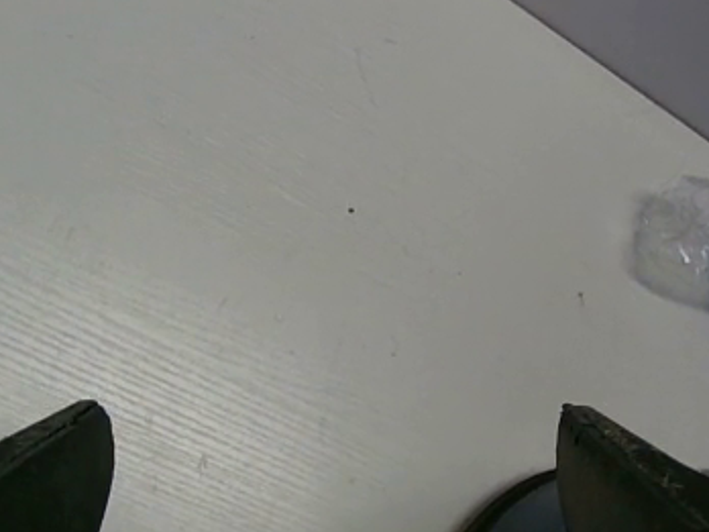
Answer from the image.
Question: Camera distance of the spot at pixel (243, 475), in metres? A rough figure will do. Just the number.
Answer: 0.38

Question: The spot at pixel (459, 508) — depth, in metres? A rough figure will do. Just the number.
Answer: 0.43

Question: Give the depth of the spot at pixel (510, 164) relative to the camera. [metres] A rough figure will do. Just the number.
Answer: 0.50

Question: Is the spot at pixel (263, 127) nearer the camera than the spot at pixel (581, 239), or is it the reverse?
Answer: spot at pixel (263, 127)

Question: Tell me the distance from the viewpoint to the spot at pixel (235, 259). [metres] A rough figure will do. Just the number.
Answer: 0.41

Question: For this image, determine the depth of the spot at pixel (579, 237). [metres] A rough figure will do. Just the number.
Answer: 0.51

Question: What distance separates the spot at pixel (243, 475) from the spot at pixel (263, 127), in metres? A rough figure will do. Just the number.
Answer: 0.18

